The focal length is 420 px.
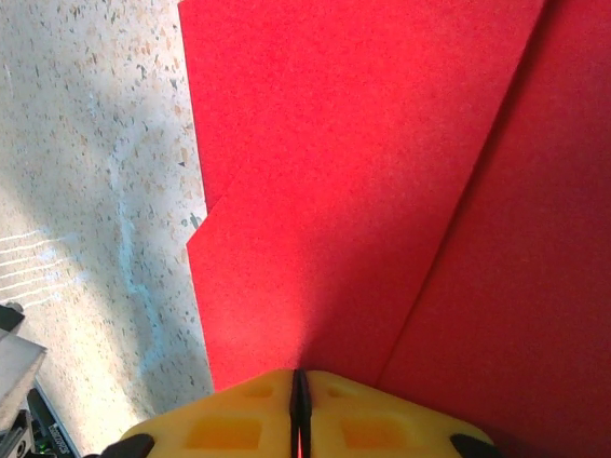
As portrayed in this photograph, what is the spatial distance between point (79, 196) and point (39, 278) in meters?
0.151

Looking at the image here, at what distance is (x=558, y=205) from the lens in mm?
52

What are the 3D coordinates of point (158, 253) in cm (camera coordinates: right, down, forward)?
(-4.9, 0.8, 13.8)

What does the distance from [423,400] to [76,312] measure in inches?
8.92

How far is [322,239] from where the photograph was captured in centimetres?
8.2

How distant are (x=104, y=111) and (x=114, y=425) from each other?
0.182 m

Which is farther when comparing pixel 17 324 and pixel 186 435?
pixel 17 324

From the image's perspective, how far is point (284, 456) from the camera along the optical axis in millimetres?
57

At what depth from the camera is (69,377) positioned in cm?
30.1

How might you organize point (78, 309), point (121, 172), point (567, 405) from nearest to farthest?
point (567, 405)
point (121, 172)
point (78, 309)

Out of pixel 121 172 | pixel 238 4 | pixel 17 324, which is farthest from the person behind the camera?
pixel 121 172

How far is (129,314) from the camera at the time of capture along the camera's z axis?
0.571ft

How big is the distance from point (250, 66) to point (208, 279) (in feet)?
0.190

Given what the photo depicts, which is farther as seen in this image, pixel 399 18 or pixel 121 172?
pixel 121 172

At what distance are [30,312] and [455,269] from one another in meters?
0.400

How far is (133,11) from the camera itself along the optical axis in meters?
0.114

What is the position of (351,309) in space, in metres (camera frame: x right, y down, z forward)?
(0.009, 0.015, 0.081)

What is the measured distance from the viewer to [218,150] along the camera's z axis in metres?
0.099

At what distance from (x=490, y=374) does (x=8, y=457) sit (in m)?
0.156

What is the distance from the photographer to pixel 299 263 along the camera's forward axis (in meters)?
0.088

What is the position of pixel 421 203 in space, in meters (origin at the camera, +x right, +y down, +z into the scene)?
(0.018, -0.004, 0.066)

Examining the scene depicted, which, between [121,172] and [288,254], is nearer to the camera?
[288,254]

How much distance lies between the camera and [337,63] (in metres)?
0.070
